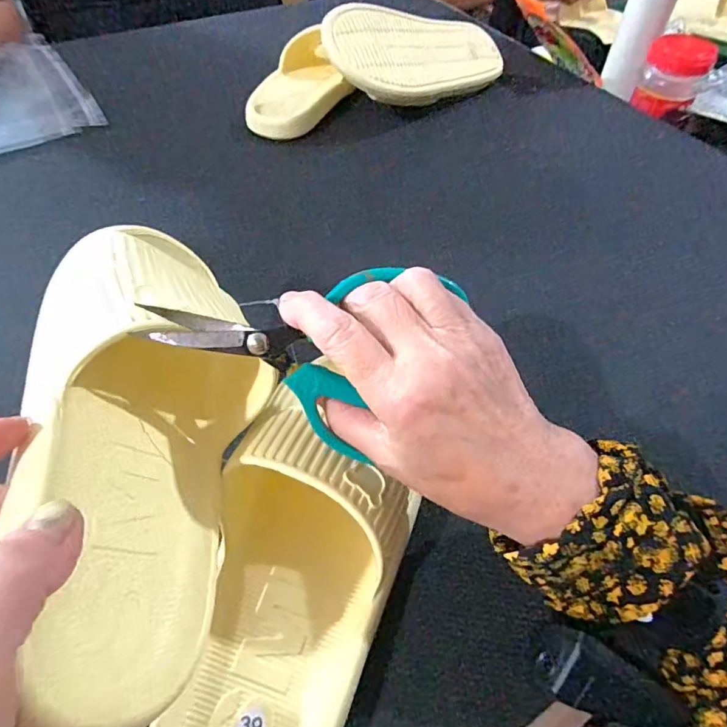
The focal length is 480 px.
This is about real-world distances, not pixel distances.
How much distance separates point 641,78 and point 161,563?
0.881 metres

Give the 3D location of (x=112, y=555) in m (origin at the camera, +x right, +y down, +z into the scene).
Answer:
(-0.099, 0.076, 0.197)

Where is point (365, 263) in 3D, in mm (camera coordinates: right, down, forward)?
(4, -127, 607)

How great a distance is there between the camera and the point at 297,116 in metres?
0.550

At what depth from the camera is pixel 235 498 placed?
0.917 feet

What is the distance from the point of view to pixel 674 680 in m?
0.227

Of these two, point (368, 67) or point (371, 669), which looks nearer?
point (371, 669)

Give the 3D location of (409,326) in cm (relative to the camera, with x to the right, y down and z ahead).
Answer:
(2.0, -1.6, 20.5)

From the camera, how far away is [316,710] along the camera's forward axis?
228 millimetres

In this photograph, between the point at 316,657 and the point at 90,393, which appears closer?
the point at 90,393

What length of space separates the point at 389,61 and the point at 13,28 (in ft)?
2.355

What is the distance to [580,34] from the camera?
86.6cm

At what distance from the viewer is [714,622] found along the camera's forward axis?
212mm

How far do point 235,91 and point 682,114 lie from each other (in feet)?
2.080

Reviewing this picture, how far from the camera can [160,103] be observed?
58.3cm

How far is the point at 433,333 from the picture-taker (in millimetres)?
208

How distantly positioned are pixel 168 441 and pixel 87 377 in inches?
1.90

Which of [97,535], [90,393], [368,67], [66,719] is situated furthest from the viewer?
[368,67]

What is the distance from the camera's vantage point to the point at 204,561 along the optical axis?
217 millimetres

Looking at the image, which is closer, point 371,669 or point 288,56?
point 371,669

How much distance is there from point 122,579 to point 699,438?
524 mm

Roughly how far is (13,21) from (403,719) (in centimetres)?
112.6

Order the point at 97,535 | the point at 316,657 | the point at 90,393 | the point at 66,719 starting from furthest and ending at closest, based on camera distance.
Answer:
the point at 316,657 > the point at 90,393 > the point at 97,535 > the point at 66,719
